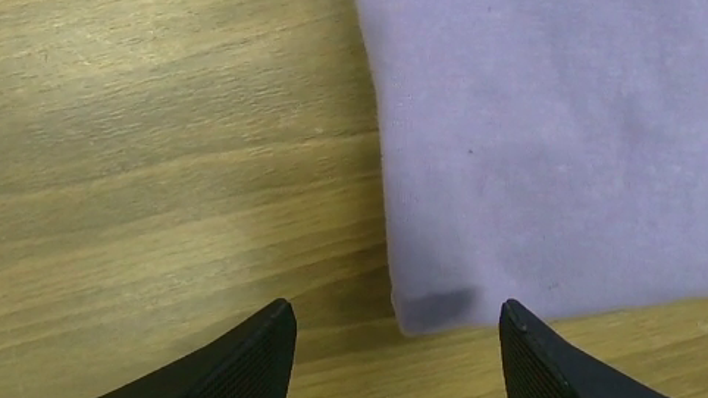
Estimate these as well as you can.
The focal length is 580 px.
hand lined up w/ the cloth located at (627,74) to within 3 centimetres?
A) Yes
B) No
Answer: B
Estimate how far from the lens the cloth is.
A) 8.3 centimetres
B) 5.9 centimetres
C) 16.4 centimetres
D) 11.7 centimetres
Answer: C
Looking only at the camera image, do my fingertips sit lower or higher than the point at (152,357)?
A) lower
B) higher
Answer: B
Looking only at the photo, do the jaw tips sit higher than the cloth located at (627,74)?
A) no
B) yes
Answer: A
